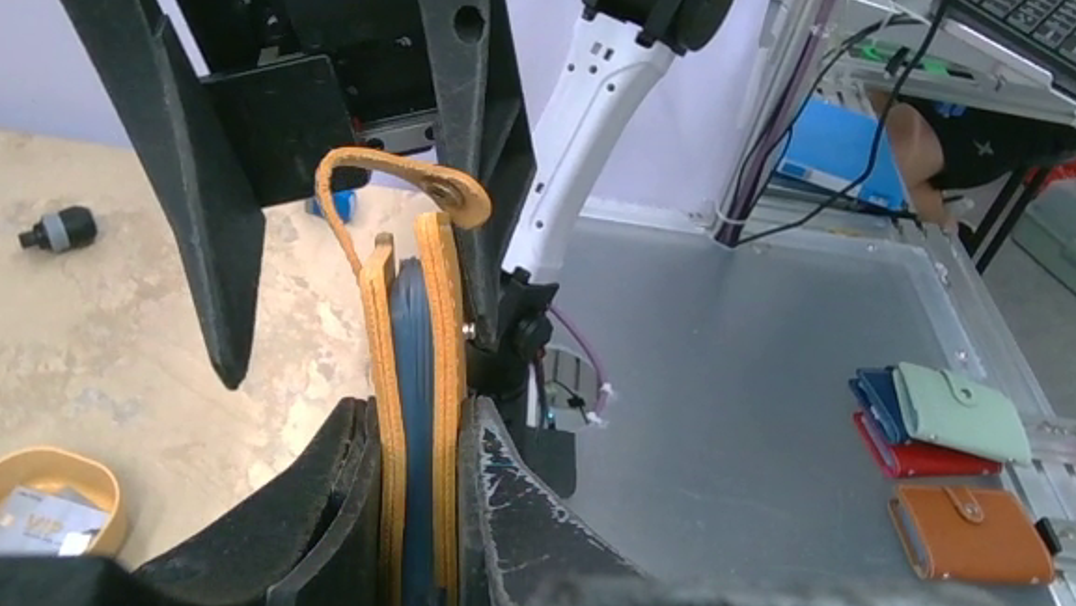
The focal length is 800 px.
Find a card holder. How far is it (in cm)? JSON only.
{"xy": [963, 524], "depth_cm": 63.8}
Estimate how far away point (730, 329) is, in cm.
81.0
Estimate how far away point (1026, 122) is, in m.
1.383
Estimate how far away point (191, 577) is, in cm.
6.8
